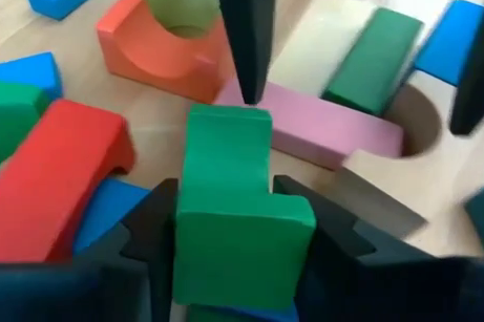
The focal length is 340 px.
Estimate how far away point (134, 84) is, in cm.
17.2
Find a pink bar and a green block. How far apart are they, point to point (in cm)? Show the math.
Pink bar: pixel (322, 124), depth ≈ 13.8 cm
Green block: pixel (237, 211), depth ≈ 7.2 cm
Difference in the image plane ≈ 4.7 cm
Depth difference = 13.8 - 7.2 = 6.6 cm
Total distance = sqrt(difference in the image plane^2 + depth difference^2) = sqrt(4.7^2 + 6.6^2) = 8.1 cm
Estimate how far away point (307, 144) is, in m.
0.135
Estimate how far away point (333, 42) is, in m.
0.190
